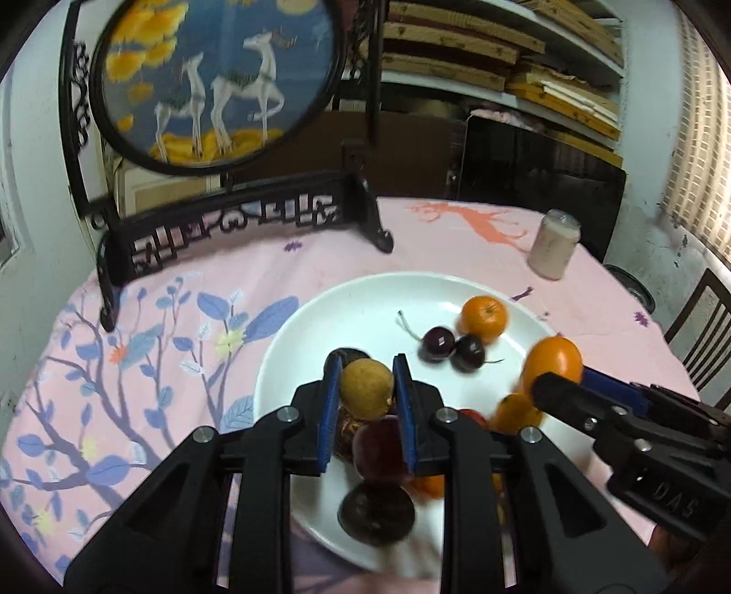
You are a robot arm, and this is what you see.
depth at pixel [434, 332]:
21.8 cm
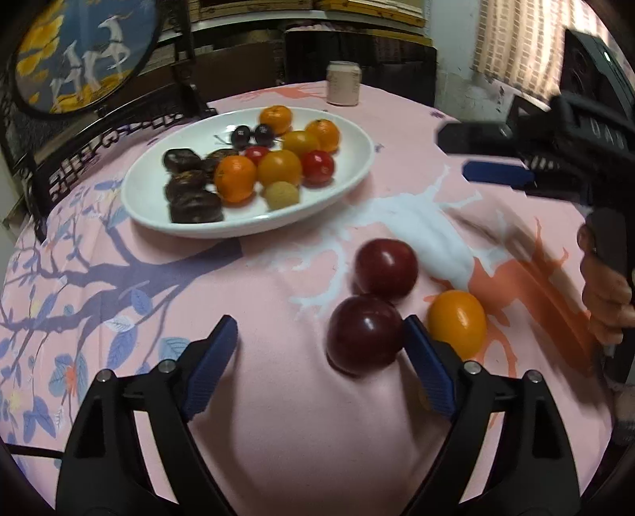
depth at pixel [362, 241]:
17.5 cm
